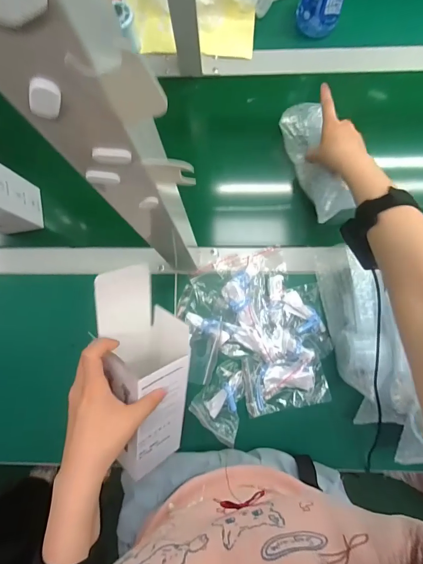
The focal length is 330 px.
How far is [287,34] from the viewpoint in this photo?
0.587 m

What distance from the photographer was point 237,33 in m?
0.566

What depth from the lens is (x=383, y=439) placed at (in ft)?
1.470

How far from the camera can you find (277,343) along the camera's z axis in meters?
0.489

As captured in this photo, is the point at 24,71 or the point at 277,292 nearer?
the point at 24,71

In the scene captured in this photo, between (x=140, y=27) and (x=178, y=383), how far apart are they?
23.92 inches

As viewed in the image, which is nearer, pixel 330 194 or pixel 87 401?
pixel 87 401

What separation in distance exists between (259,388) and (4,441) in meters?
0.417

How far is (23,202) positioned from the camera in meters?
0.513

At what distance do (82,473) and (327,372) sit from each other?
1.277 ft

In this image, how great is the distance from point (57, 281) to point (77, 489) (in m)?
0.376

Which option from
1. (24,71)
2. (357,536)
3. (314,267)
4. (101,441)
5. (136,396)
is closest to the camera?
(24,71)

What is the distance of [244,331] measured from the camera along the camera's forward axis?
49.5cm

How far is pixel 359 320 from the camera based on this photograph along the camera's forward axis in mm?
458

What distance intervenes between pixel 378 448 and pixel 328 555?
338mm

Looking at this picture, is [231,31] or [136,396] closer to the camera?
[136,396]

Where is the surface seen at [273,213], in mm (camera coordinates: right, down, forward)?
(212, -235, 1128)

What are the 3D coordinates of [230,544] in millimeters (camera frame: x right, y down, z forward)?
(11, 159, 199)

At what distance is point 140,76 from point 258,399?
1.557 feet

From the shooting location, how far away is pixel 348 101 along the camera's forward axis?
81.1 cm

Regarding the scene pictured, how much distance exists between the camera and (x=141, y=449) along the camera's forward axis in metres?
0.379

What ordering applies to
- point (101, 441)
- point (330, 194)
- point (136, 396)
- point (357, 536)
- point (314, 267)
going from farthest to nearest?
point (314, 267) > point (330, 194) > point (136, 396) > point (101, 441) > point (357, 536)

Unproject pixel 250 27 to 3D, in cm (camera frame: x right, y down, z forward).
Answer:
(6.7, -43.5, 56.3)
